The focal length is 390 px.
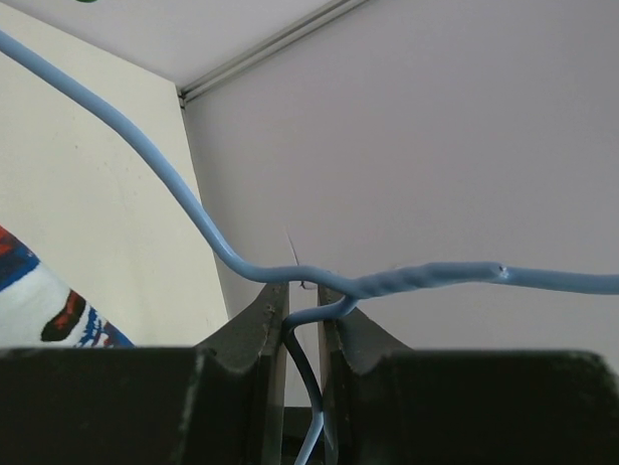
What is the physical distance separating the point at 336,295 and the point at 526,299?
0.704 metres

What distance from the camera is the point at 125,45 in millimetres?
788

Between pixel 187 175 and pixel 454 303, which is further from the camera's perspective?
pixel 187 175

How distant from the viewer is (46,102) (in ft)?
2.063

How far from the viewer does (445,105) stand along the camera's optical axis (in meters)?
0.749

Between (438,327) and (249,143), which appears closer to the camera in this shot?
(438,327)

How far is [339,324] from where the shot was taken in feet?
0.306

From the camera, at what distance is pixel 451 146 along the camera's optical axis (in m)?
0.745

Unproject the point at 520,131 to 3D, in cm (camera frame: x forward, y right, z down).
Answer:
(69.7, 37.6, -18.0)

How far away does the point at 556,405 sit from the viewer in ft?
0.103

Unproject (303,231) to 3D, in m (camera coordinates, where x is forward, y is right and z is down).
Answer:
(0.876, -0.013, -0.001)

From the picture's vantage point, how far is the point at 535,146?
0.687m

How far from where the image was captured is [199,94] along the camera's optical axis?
990mm

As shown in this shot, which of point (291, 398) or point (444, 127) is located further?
point (291, 398)

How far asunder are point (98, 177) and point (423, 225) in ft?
1.975

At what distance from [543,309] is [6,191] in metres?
0.866

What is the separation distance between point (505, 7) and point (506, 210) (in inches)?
14.55
